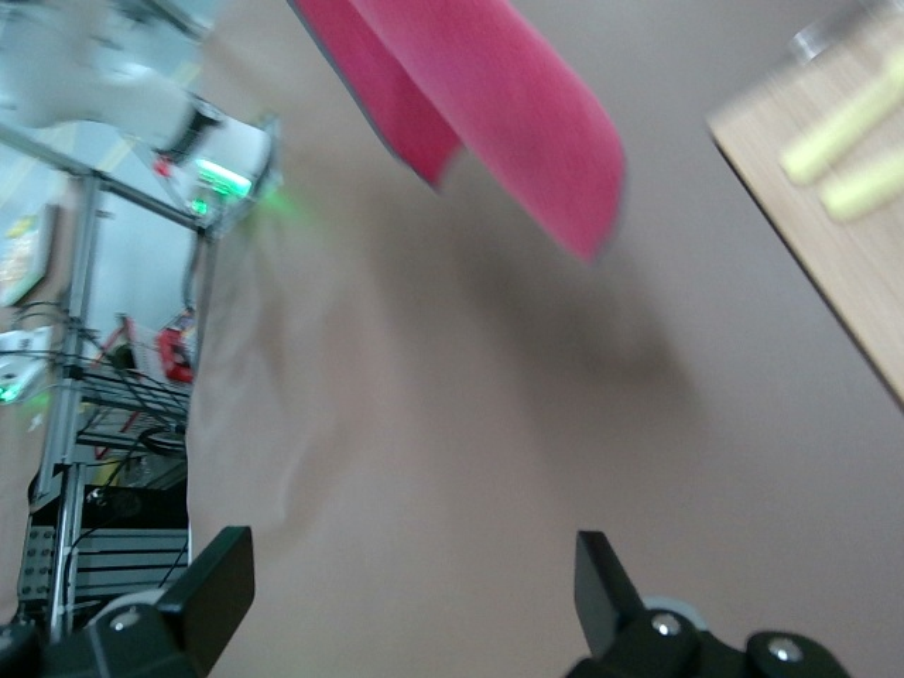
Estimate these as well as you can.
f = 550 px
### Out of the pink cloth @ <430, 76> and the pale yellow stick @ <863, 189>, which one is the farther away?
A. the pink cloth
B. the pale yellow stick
B

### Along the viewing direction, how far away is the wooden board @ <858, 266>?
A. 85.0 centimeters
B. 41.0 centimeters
B

